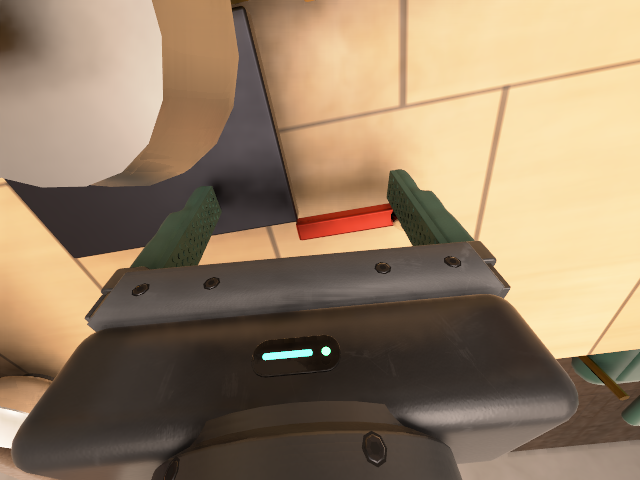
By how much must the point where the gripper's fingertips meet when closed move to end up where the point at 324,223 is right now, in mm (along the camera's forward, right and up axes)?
(4, 14, -20)

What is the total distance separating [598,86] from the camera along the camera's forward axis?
16.2cm

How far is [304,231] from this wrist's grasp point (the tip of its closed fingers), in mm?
26

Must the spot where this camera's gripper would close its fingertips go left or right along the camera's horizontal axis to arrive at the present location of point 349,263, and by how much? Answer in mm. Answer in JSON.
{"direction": "right", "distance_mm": 20}

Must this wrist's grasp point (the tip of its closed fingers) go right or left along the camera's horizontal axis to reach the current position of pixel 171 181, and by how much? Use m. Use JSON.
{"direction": "left", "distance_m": 0.087}

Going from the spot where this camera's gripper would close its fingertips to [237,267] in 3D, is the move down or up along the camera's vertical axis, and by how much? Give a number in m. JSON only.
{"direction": "down", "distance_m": 0.040}

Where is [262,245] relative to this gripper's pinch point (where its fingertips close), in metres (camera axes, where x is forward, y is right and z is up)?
(0.061, -0.040, -0.036)

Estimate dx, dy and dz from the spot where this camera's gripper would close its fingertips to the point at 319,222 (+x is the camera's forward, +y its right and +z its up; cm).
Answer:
(0.4, 1.1, -2.0)

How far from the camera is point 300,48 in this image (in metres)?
0.147

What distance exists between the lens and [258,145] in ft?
0.499

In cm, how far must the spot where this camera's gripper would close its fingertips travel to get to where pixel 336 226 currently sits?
3.2

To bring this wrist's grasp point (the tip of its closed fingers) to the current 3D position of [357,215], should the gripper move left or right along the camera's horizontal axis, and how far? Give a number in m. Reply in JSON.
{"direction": "right", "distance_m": 0.036}

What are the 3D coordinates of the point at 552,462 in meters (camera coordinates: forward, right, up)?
(2.659, 2.498, -2.391)

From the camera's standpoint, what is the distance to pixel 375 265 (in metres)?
0.074

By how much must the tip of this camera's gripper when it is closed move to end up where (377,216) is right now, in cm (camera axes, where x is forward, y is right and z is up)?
(0.2, 4.9, -1.6)

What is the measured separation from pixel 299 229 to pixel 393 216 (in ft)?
0.204

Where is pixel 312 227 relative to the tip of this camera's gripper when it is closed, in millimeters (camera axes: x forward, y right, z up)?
(5, 6, -23)

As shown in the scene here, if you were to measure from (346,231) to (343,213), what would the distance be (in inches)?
0.49

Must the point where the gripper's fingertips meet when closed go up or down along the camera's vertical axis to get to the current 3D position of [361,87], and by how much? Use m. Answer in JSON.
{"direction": "up", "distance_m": 0.067}
